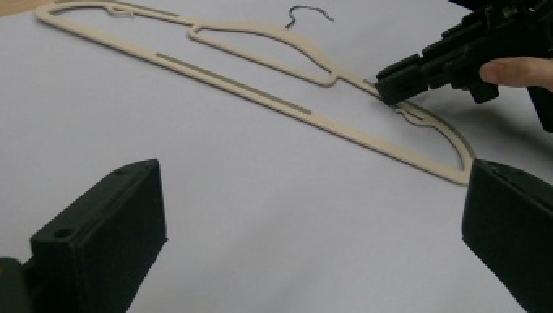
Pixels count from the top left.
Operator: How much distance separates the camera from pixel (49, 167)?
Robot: 22.1 centimeters or so.
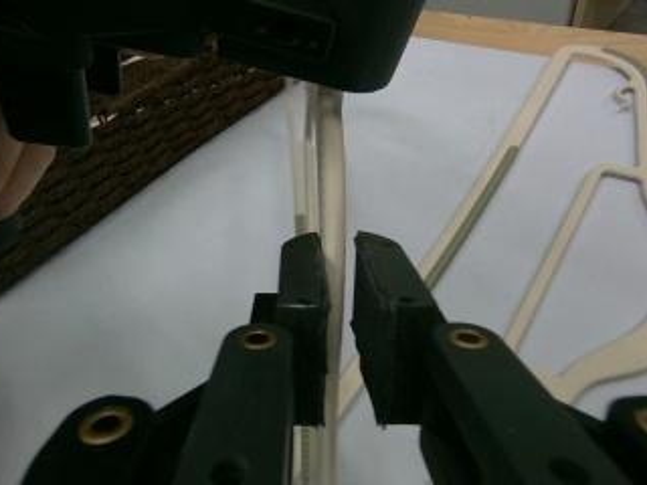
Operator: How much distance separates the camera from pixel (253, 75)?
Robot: 37.6 centimeters or so.
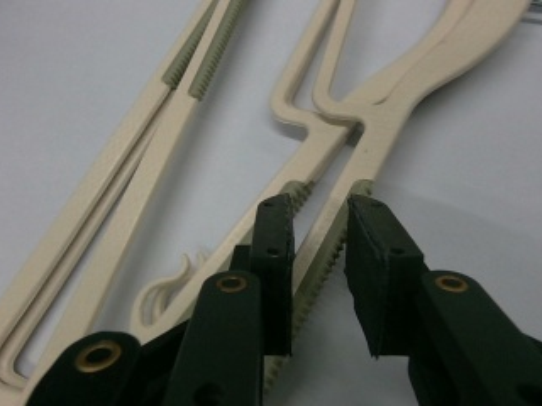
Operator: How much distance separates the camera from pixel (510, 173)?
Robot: 11.5 centimeters or so.
